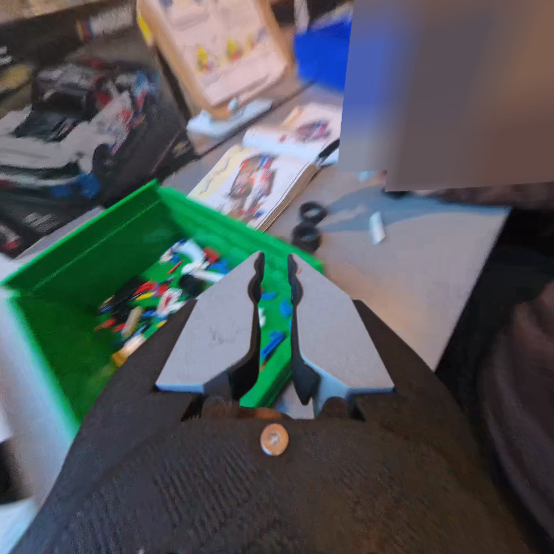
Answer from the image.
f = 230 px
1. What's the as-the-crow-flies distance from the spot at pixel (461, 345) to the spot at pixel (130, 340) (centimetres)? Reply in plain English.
Roughly 45.4 centimeters in a straight line.
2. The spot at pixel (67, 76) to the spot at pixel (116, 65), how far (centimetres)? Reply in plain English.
Estimated: 8.3 centimeters.
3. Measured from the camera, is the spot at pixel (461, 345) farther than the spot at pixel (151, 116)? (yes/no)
No.
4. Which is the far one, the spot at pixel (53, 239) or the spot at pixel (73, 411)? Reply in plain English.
That would be the spot at pixel (53, 239).
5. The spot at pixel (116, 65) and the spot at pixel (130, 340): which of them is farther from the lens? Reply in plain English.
Probably the spot at pixel (116, 65).
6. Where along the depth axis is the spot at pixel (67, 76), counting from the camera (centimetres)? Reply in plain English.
Estimated at 38.5 centimeters.
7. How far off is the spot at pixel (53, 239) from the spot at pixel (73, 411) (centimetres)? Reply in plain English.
approx 44.7 centimeters
